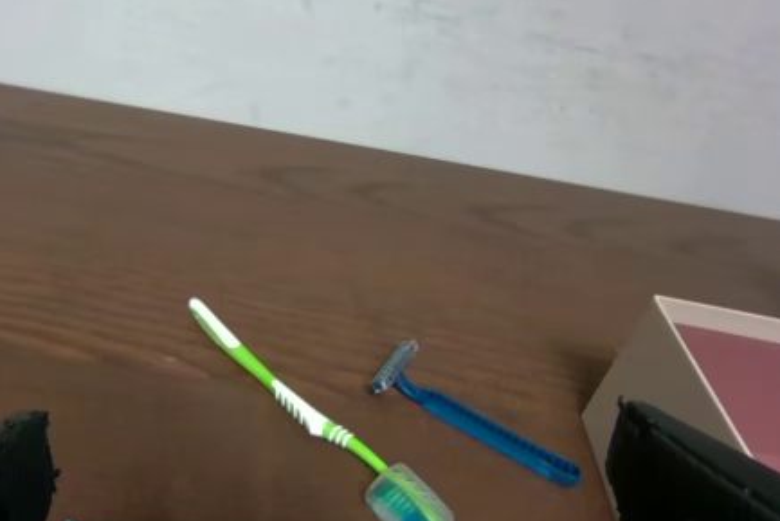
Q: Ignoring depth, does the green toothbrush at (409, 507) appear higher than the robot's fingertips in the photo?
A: No
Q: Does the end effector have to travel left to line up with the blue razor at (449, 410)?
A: No
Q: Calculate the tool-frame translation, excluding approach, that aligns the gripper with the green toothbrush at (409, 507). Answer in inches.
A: right by 1.6 / down by 6.0
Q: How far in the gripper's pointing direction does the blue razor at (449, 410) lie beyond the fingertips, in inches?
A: 7.0
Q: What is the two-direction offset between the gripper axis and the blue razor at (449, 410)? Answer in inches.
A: right by 2.8 / down by 6.3
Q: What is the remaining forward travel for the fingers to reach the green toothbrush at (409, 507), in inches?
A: 4.2
